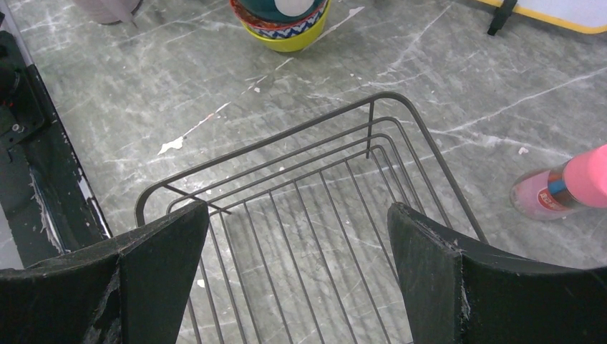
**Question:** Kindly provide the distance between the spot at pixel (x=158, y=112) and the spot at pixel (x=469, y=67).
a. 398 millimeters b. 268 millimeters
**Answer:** a. 398 millimeters

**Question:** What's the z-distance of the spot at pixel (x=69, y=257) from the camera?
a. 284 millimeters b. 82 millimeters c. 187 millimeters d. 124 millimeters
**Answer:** b. 82 millimeters

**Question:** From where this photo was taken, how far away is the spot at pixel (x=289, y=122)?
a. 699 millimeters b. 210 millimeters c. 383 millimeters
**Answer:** c. 383 millimeters

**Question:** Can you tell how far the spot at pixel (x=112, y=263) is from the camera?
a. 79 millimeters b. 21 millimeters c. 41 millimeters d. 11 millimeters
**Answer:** a. 79 millimeters

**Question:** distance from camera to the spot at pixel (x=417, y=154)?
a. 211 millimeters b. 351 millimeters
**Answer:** b. 351 millimeters

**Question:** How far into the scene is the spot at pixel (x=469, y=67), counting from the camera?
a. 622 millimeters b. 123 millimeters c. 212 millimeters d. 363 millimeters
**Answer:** d. 363 millimeters

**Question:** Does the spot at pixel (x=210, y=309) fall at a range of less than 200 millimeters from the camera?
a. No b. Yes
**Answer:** a. No

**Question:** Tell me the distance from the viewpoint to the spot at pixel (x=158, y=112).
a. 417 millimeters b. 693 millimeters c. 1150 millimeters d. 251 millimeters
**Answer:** a. 417 millimeters

